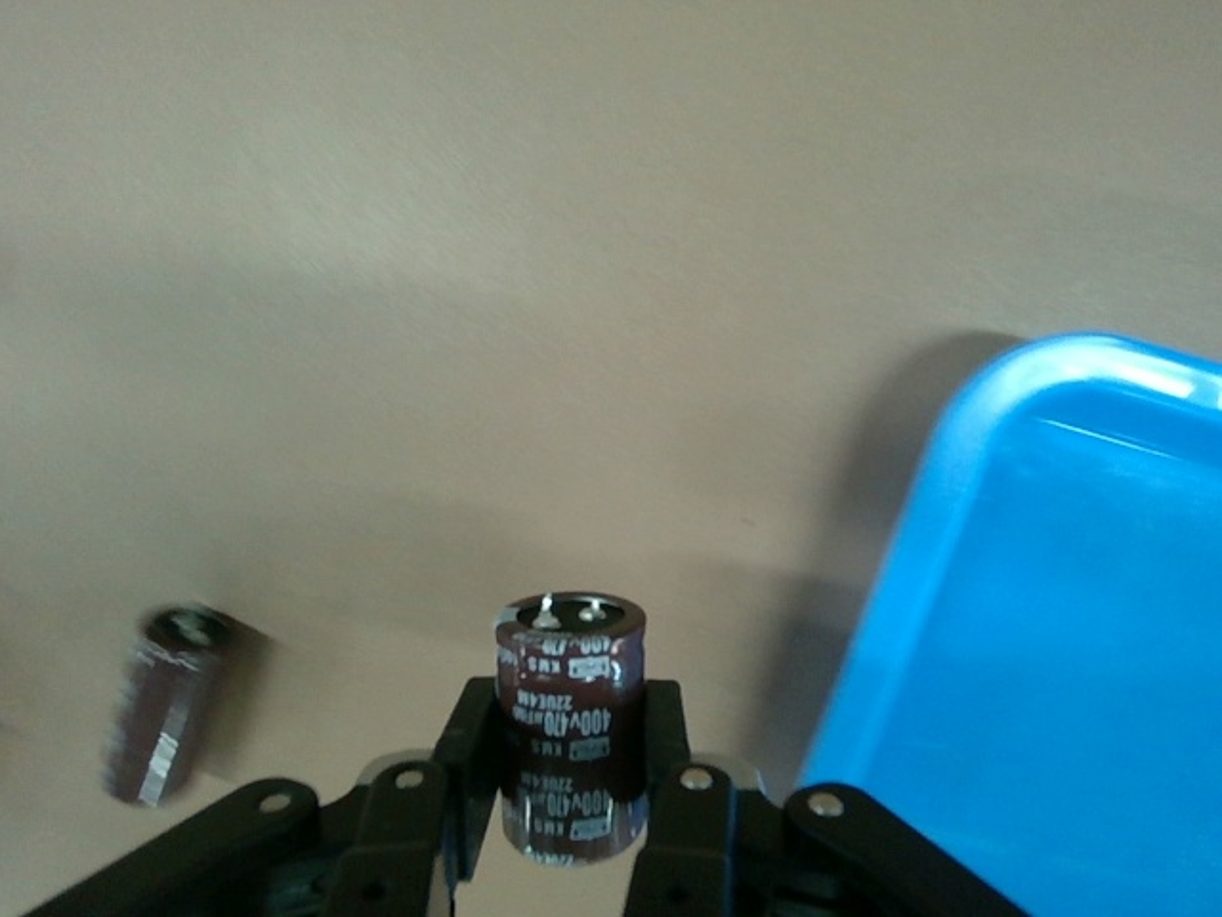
How long is the dark brown cylindrical capacitor at (184, 644) physically?
Options: 28 cm | 14 cm | 7 cm | 58 cm
Answer: 7 cm
